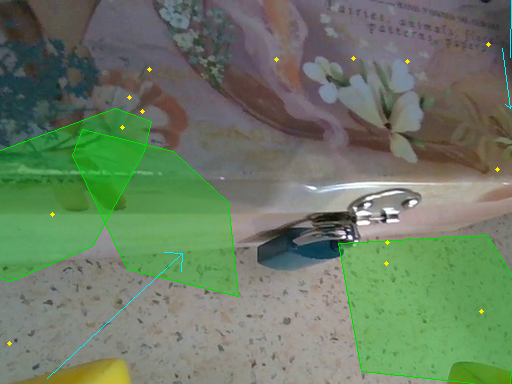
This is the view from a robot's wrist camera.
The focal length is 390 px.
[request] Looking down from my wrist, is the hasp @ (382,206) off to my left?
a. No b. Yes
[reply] a
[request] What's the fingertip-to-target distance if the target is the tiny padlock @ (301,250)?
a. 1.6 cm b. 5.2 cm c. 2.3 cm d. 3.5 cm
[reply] b
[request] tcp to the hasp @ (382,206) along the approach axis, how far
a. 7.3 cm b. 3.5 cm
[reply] b
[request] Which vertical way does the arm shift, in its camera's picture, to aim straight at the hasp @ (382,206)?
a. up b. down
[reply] a
